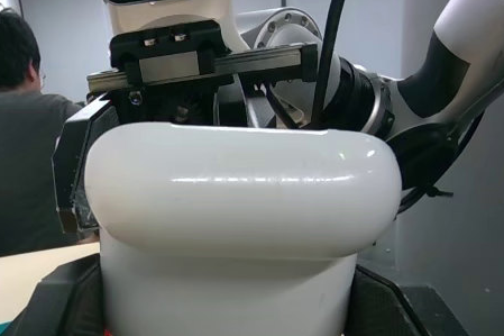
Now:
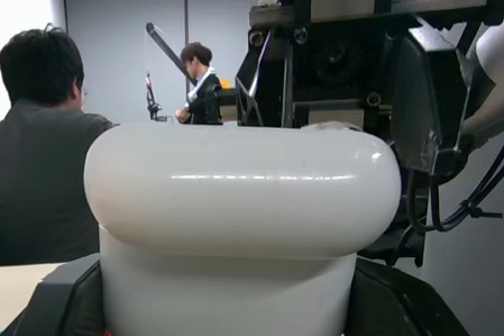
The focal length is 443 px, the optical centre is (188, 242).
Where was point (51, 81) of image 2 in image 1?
[4, 64]
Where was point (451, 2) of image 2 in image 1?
moved
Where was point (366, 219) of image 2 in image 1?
on the gripper
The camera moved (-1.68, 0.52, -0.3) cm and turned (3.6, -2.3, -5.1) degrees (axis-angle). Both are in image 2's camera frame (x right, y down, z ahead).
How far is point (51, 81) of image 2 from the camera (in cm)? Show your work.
Match in image 1: (4, 64)
Lens distortion: small
With the camera's turn undone = (4, 64) rotated by (-3.6, 2.3, 5.1) degrees = (43, 84)
Parallax in x = 43 - 51 = -8 px, too small to triangulate
Depth by eye ≈ 104.5 cm
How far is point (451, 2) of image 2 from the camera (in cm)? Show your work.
Match in image 1: it moved, so can't triangulate
Depth by eye ≈ 13.2 cm
